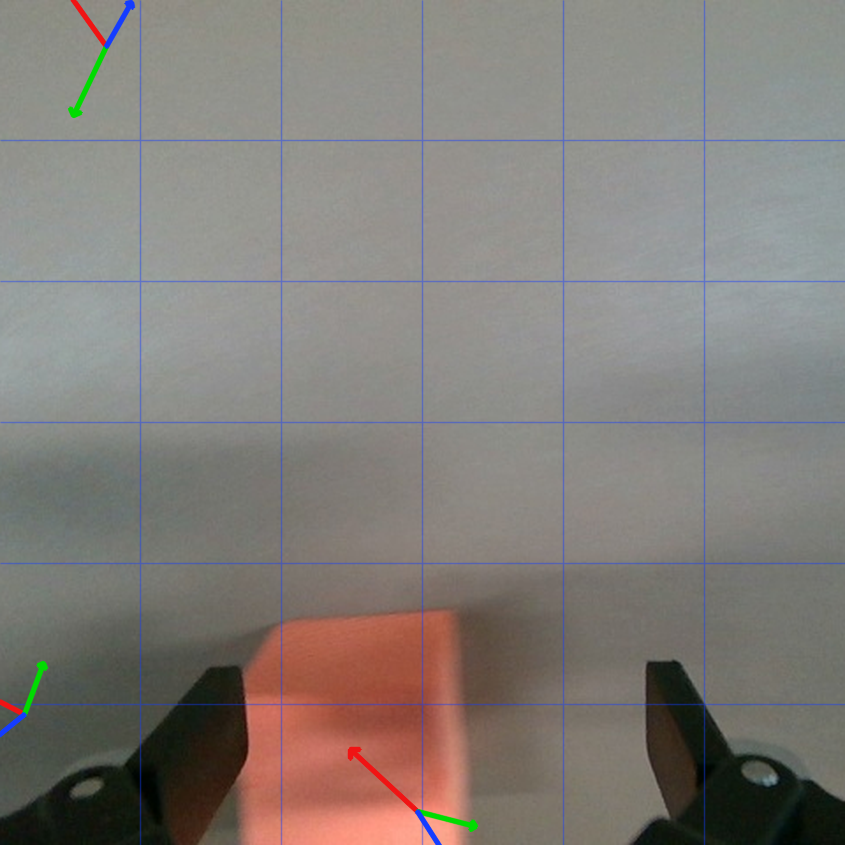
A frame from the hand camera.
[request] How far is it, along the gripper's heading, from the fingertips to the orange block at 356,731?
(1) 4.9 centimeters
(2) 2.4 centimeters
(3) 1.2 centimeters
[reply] 3
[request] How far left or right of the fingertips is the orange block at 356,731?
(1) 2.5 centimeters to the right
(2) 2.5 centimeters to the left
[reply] 2
